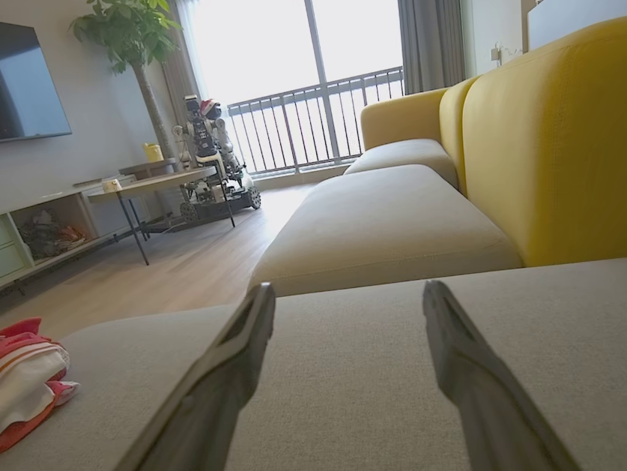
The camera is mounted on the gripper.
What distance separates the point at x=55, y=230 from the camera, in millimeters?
2348 mm
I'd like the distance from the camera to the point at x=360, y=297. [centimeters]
47.6 cm
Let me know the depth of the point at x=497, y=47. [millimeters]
1799 mm
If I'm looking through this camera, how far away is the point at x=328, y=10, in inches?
127.4 in
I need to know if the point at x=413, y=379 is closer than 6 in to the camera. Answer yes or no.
No
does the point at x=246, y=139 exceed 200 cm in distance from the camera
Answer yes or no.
Yes
